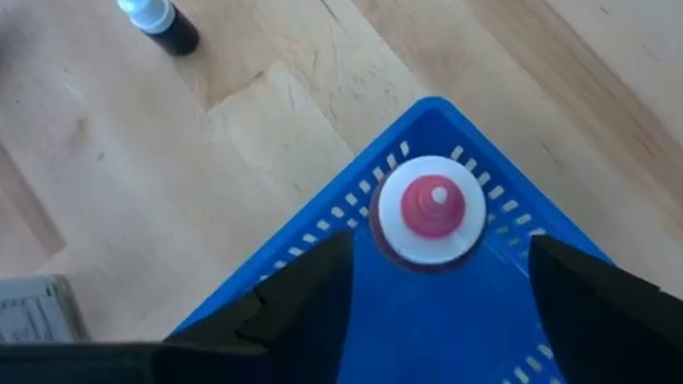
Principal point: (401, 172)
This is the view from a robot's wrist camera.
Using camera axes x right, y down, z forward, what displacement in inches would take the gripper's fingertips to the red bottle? (-0.1, -0.4, -0.2)
